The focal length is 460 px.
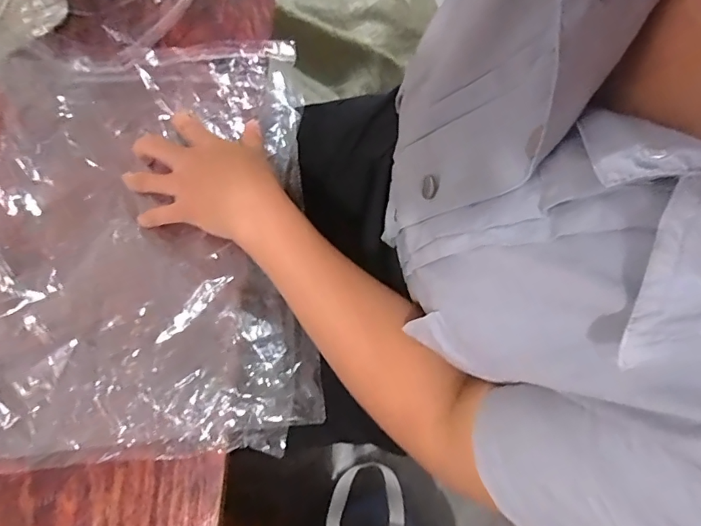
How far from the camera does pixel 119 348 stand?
399mm

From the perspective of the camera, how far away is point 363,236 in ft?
1.64

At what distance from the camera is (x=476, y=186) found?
0.25m

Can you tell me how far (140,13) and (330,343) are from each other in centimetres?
40.8

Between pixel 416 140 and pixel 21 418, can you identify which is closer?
pixel 416 140

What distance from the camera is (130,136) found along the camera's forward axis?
45.6 cm

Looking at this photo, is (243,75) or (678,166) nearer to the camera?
(678,166)

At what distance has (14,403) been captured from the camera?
373mm

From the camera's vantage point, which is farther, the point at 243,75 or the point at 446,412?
the point at 243,75

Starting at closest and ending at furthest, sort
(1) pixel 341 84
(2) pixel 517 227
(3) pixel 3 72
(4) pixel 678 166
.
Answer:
1. (4) pixel 678 166
2. (2) pixel 517 227
3. (3) pixel 3 72
4. (1) pixel 341 84

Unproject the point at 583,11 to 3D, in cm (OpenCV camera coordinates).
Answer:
(7.8, -8.4, 14.9)

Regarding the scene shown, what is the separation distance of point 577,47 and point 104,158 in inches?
16.95

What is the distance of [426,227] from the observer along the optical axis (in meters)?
0.28

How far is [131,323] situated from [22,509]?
0.17m

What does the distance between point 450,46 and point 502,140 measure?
0.06 meters

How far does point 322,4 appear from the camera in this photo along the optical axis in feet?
3.48

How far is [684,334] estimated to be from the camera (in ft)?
0.47

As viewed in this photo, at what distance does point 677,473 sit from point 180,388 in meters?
0.35

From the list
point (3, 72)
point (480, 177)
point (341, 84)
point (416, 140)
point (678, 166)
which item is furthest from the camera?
point (341, 84)

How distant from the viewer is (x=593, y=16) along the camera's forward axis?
15.0 cm

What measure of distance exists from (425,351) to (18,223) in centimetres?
37.4

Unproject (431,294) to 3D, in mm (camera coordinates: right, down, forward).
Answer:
(51, 20, 283)

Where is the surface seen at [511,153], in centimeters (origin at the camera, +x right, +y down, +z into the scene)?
(8.4, -5.7, 23.3)
